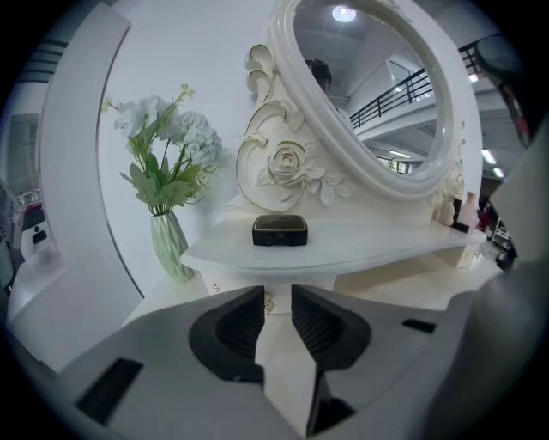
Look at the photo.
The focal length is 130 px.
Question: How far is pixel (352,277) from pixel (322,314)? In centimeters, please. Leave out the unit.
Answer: 19

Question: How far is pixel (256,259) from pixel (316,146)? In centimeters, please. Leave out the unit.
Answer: 20

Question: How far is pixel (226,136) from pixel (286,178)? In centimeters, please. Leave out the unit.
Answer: 14

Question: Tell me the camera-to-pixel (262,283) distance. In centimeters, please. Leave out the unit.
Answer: 11

